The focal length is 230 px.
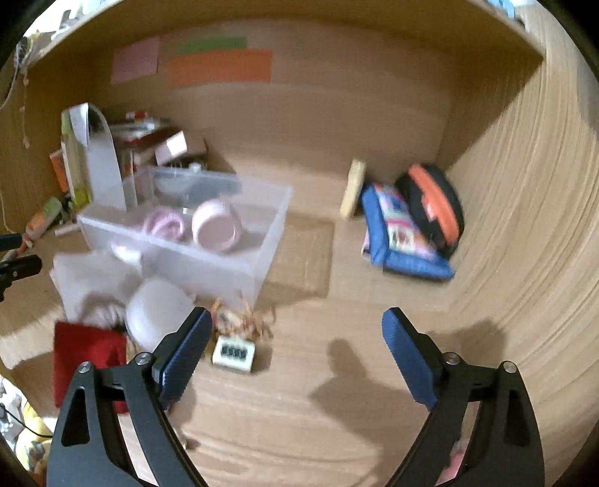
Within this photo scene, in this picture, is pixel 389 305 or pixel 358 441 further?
pixel 389 305

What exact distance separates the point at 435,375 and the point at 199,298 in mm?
231

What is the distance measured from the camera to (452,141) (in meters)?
0.28

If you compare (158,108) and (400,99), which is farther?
(158,108)

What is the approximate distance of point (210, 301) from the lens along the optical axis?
0.23 metres

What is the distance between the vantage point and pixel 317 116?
0.34m

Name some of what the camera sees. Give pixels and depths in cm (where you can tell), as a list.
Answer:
- blue patterned pouch (401, 236): 26.7 cm
- cream tube (354, 191): 35.9 cm
- clear plastic bin (210, 240)
- coiled pink cable (163, 225)

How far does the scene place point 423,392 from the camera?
0.194ft

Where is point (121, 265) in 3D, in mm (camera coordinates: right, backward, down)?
(-173, -181, 16)

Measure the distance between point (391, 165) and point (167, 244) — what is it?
0.37 meters

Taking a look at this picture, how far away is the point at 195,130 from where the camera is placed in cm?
37.1

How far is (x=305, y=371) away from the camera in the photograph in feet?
0.61

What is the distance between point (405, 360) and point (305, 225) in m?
0.30

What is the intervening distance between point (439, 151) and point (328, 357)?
0.38 meters

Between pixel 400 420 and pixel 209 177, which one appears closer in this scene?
pixel 400 420

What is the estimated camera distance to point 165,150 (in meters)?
0.33

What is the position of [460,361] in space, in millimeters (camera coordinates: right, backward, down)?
(60, -61, 41)

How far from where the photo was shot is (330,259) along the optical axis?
31.0 cm
